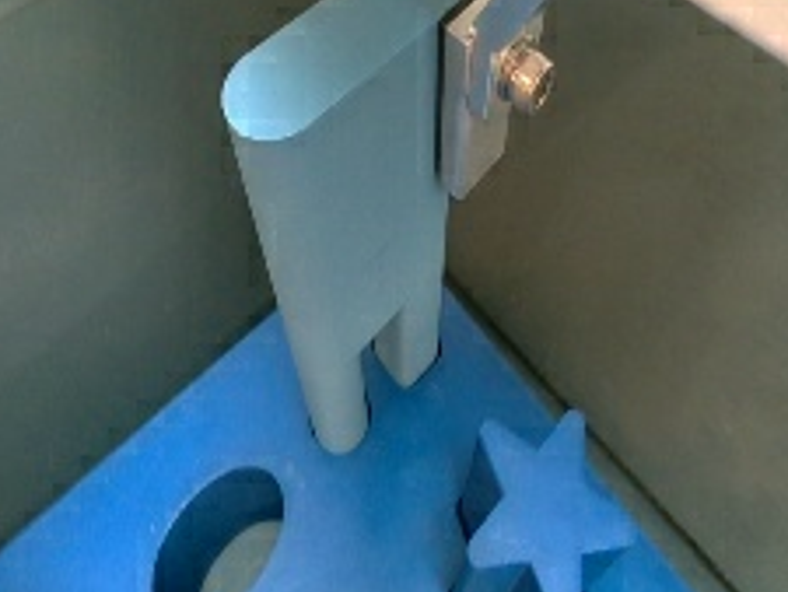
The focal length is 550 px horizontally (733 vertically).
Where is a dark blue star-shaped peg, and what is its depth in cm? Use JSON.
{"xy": [541, 527], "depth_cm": 13.7}
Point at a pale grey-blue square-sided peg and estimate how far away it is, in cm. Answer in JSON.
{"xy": [330, 117], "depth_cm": 11.1}
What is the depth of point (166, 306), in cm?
23.4
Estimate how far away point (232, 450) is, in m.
0.194
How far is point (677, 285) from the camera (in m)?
0.229
